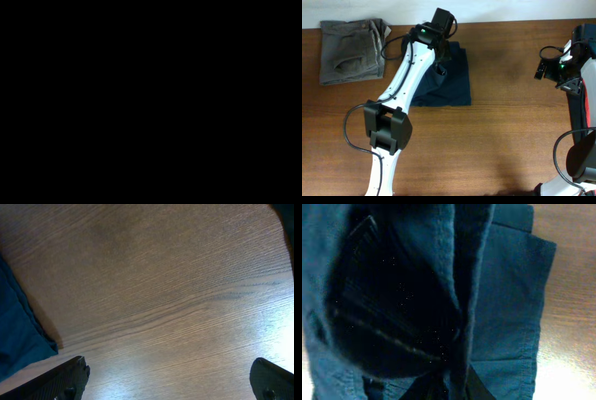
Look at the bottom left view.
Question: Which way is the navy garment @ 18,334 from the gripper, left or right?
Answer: left

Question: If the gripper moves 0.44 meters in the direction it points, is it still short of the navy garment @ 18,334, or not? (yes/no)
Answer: No

